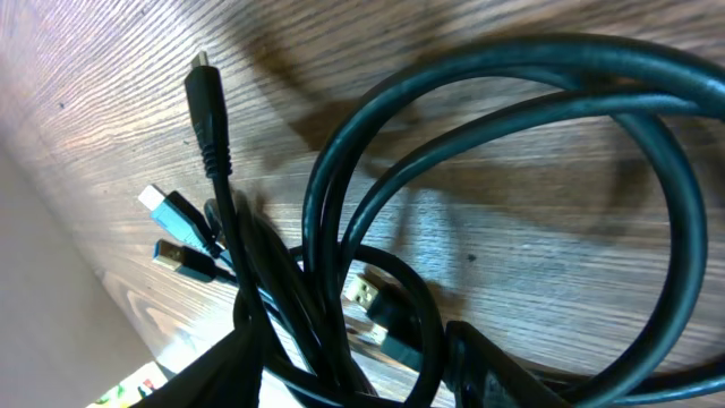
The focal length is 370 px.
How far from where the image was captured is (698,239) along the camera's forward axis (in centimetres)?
7.8

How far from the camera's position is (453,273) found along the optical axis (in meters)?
0.133

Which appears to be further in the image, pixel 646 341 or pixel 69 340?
pixel 69 340

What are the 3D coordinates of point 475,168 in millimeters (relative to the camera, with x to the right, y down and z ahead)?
(34, -10, 107)

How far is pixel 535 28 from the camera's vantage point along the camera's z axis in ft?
0.268

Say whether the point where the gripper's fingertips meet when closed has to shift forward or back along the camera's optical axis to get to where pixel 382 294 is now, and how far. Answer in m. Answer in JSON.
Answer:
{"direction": "forward", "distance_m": 0.049}

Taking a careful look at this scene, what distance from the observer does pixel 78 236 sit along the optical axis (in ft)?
1.842

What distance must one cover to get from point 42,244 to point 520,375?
2.481 ft

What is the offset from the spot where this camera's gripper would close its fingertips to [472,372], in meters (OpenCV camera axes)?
(0.024, 0.000, -0.019)

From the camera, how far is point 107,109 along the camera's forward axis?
0.245 metres

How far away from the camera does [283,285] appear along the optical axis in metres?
0.118

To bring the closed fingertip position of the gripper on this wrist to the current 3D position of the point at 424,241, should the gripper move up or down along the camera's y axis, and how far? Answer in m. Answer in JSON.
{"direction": "up", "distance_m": 0.021}

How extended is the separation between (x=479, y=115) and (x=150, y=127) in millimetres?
201

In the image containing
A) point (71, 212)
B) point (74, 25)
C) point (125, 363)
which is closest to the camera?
point (74, 25)

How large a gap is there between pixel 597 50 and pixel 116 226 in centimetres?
44.4

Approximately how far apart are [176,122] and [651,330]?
0.710 feet

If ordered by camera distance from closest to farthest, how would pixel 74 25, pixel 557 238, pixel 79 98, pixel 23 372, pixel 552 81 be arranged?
pixel 552 81, pixel 557 238, pixel 74 25, pixel 79 98, pixel 23 372

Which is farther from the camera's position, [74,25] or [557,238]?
[74,25]

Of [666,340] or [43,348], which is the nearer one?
[666,340]

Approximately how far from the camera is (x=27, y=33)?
0.852 ft

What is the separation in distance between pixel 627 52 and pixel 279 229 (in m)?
0.158

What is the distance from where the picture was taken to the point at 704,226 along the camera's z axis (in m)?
0.077

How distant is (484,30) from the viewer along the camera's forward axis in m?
0.088

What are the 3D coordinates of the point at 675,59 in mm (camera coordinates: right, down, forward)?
(55, -25, 63)

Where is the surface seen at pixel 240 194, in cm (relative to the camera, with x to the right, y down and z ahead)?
(-6.3, -0.5, 19.4)

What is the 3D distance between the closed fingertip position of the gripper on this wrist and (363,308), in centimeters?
7.5

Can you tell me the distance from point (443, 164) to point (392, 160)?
1.8 centimetres
